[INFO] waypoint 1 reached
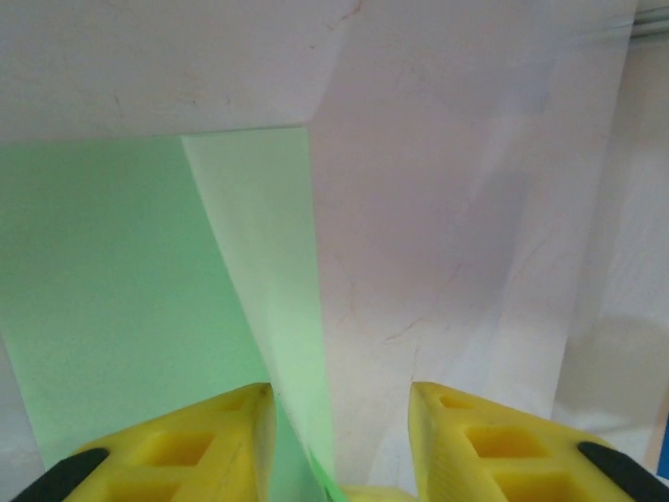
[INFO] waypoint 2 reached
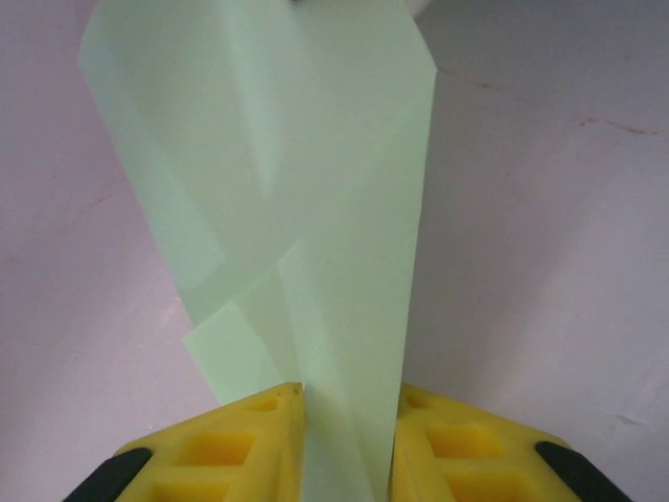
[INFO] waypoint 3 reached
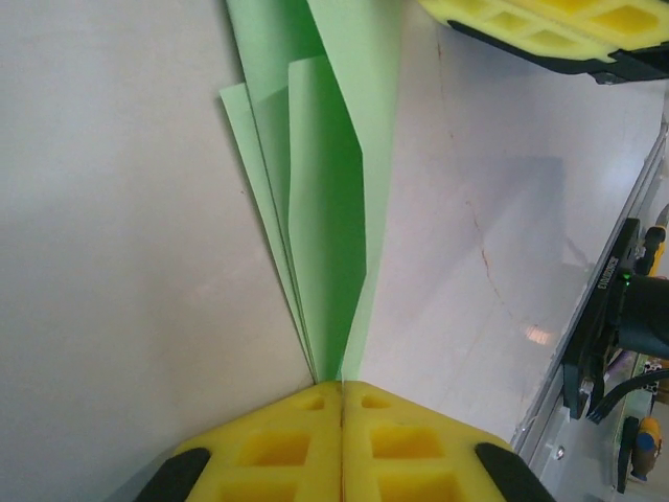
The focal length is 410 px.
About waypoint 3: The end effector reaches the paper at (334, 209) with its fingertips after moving 0.1 inches left, 1.7 inches up and 0.3 inches forward.
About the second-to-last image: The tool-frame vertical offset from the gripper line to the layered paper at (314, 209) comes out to 1.3 inches up.
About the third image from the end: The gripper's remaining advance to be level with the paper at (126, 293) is 0.9 inches.
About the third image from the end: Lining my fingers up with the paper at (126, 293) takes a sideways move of 2.2 inches left.
